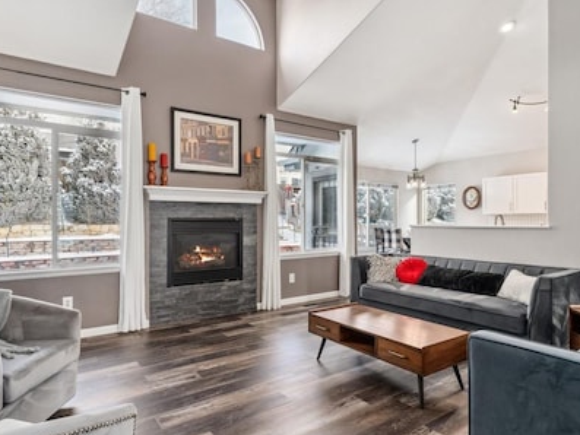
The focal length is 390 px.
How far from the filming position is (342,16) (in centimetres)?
427

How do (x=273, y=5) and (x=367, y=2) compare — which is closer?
(x=367, y=2)

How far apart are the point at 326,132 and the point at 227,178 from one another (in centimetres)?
175

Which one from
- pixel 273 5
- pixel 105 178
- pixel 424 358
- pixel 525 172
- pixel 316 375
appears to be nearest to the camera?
pixel 424 358

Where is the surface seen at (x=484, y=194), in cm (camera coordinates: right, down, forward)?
(390, -45, 760)

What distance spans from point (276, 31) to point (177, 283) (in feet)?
11.7

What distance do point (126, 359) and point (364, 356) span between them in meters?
1.98

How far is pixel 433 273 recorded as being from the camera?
165 inches

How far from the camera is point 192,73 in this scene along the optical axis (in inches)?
181

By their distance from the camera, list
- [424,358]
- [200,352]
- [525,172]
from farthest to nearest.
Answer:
1. [525,172]
2. [200,352]
3. [424,358]

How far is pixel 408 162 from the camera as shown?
8.09 m

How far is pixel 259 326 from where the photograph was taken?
4.24 m

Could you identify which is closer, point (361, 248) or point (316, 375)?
point (316, 375)

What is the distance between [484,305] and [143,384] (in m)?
2.78

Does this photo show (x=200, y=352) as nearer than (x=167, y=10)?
Yes

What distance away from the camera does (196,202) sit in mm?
4561

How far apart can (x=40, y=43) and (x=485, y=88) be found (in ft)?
19.0

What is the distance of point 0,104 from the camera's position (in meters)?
3.82

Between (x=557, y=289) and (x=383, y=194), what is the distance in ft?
18.2

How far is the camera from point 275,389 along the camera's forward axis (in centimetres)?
268

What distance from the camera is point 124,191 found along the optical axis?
4.08 meters

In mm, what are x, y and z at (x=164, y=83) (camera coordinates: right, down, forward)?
(-1396, -1502, 4421)

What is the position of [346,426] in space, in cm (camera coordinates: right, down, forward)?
(33, 118, 219)
